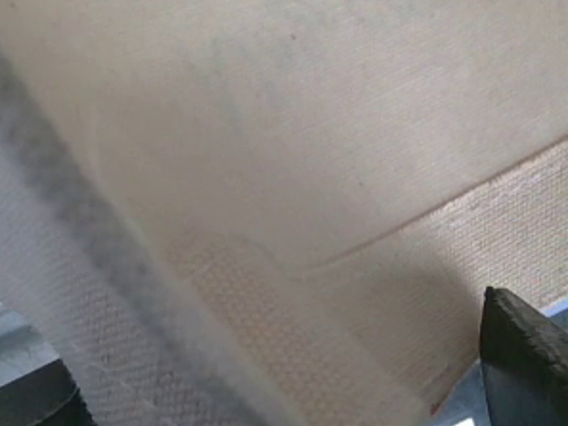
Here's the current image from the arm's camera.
distance camera point (x=184, y=6)

~16.9 cm

Are the camera and point (x=435, y=115) less than 10 cm apart? Yes or no?

no

Estimate the distance between the camera and point (x=46, y=21).

~17.3 cm

What's the z-distance of point (x=255, y=191) from the camera?

~15.6 cm

Does point (x=415, y=191) sit beyond the 20 cm mark from the camera? Yes or no?

no

Quick one: depth of point (x=238, y=98)?

~16.3 cm

